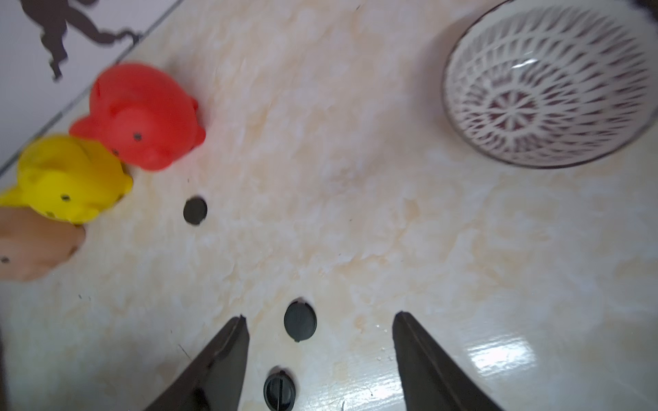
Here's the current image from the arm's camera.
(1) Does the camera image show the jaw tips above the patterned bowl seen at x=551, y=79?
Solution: no
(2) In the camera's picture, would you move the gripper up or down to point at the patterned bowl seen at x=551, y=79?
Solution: up
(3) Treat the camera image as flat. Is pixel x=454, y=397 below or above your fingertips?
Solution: below
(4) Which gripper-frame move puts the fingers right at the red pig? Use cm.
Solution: 19.3 cm to the left / 4.7 cm up / 19.1 cm forward
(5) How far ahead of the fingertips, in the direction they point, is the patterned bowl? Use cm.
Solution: 13.9 cm
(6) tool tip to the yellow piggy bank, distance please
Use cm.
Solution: 37.7 cm
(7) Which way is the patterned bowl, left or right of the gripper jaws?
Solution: right
